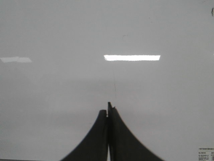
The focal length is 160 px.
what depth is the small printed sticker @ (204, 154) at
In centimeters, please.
31.6
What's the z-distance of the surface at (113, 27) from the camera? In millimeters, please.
311
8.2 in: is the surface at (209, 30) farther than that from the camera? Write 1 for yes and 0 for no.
1
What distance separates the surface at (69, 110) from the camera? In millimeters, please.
329
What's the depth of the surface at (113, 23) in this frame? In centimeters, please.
31.1
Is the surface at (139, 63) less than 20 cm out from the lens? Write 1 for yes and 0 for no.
0
